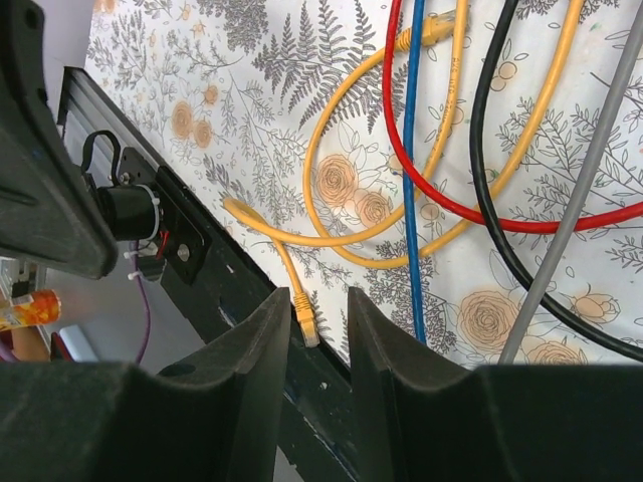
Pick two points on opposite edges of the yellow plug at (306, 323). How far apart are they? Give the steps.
Real size ≈ 4.6 cm
Endpoints: (299, 292), (313, 347)
Size in the image = sqrt((313 - 299)^2 + (347 - 292)^2) = 57 px
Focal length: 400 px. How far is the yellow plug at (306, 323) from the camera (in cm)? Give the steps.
Depth = focal length * real size / size in the image = 400 * 4.6 / 57 = 32.3 cm
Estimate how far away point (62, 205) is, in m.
0.153
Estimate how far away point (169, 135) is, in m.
0.439
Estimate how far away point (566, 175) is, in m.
0.207
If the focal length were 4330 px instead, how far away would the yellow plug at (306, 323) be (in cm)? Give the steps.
Depth = focal length * real size / size in the image = 4330 * 4.6 / 57 = 349.4 cm
